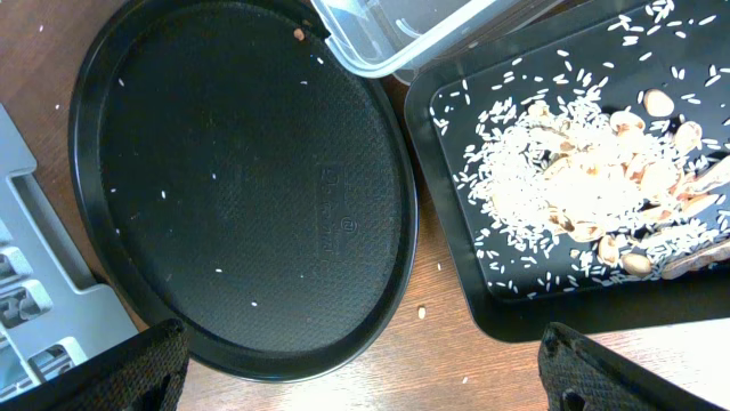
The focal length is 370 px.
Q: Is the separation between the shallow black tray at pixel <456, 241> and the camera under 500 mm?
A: yes
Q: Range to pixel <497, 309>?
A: ~274 mm
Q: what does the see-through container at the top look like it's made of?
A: it looks like it's made of clear plastic.
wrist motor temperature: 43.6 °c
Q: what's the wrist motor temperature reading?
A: 43.6 °c
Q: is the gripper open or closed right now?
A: it's open
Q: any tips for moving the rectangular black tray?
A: keep it level and move it slowly so the loose bits inside don't spill.
